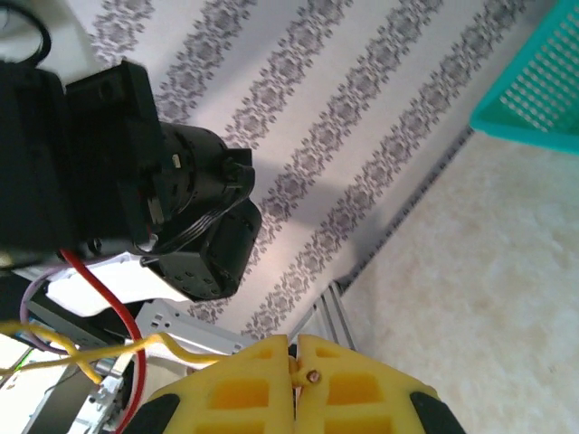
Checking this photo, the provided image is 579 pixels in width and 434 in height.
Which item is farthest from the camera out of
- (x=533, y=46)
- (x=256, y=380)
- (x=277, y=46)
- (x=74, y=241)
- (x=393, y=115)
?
(x=393, y=115)

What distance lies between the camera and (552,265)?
15.08 inches

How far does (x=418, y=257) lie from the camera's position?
0.589m

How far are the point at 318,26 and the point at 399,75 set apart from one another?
175 millimetres

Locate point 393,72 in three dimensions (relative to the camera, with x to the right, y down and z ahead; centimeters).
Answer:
(19.5, -27.7, 66.2)

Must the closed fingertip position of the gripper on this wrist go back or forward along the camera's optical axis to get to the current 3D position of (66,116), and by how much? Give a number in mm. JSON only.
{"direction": "forward", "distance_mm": 29}

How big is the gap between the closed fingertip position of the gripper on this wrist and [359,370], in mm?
26

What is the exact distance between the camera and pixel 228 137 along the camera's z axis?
0.676 m

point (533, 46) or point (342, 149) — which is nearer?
point (533, 46)

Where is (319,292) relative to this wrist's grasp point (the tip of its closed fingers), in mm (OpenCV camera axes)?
(68, 129, 722)

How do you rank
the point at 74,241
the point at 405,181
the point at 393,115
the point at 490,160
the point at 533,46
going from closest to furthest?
the point at 74,241 < the point at 533,46 < the point at 490,160 < the point at 393,115 < the point at 405,181

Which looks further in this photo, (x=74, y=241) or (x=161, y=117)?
(x=161, y=117)

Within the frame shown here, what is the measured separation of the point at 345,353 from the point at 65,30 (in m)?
0.155

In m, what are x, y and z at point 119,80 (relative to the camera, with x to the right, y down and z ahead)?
(-0.060, -0.049, 0.124)

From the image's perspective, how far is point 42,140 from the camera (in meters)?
0.110

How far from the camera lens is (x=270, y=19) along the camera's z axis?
612 millimetres

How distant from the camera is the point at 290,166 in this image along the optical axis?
27.87 inches

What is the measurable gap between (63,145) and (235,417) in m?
0.107

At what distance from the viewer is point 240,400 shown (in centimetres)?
7.1

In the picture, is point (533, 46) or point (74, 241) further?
point (533, 46)

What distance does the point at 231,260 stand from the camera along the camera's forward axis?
248 mm

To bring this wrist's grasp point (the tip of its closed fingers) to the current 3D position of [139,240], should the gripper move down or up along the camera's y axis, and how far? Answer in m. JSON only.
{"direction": "up", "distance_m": 0.029}

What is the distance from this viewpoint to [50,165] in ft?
0.364

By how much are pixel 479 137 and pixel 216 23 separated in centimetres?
49.6

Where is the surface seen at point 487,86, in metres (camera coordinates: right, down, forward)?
(0.383, -0.261, 0.684)

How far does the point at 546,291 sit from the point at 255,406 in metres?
0.416

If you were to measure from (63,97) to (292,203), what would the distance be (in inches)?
24.32
